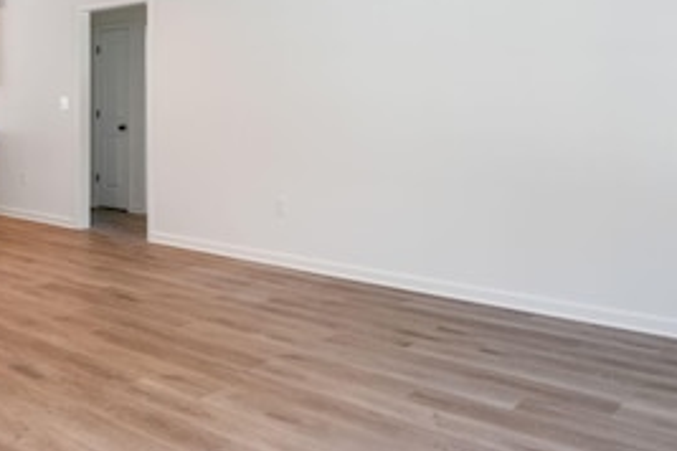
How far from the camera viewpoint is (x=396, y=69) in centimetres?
447

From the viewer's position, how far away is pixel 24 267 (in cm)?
454

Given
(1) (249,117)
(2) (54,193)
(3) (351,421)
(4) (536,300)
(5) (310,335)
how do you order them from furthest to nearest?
(2) (54,193) > (1) (249,117) > (4) (536,300) > (5) (310,335) > (3) (351,421)

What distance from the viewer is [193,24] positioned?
523 cm

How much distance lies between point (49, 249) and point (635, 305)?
12.8 ft

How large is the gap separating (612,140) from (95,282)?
305cm

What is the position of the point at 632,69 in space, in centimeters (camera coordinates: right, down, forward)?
(142, -82, 389)

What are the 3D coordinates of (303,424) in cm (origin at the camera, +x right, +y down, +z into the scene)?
(-16, 68, 256)

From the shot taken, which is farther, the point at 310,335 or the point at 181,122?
the point at 181,122

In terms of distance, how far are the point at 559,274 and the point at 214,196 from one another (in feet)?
8.07

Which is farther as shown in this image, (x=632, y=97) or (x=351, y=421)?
(x=632, y=97)

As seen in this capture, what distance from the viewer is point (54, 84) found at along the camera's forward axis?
20.5 feet

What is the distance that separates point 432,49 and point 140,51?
3952mm

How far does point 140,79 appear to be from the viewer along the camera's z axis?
23.3 ft

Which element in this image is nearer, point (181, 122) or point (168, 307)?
point (168, 307)

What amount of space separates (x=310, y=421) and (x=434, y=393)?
0.59 meters

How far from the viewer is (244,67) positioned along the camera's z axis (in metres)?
5.05

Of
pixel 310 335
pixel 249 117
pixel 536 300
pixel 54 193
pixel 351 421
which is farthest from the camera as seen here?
pixel 54 193

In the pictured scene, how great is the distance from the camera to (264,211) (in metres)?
5.12

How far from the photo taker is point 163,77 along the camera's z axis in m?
5.45

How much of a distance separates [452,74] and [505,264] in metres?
1.14

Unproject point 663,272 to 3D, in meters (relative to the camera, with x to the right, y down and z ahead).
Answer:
(1.52, 0.19, 3.96)

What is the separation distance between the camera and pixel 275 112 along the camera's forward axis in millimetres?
4970
